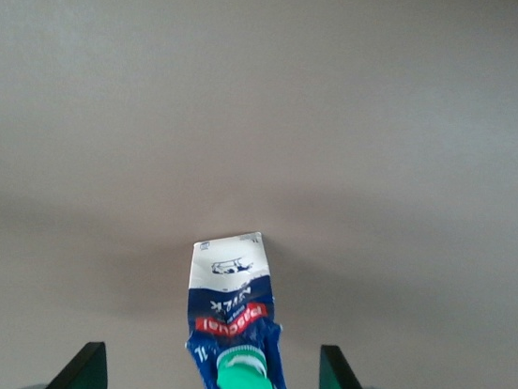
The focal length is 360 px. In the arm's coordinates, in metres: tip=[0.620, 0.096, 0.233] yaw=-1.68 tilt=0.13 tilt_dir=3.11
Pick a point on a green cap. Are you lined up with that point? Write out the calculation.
Green cap: pixel (243, 381)
Spot straight below the gripper: (225, 222)
Offset right in the image ~ 0.012 m
Offset up in the image ~ -0.047 m
Image right, in the arm's axes = (cos(yaw), sin(yaw)) = (cos(-1.68), sin(-1.68)) = (-0.109, -0.994)
Image up, in the arm's axes = (-sin(yaw), cos(yaw)) = (0.994, -0.109)
Move = offset right * image right + offset up * image up = 0.012 * (-0.109, -0.994) + (-0.047) * (0.994, -0.109) = (-0.048, -0.007) m
Target = tip + move = (0.620, 0.096) + (-0.048, -0.007) = (0.572, 0.089) m
Distance to move = sqrt((-0.048)**2 + (-0.007)**2) = 0.049 m
Lined up (within 0.02 m)? 0.049 >= 0.02, so no
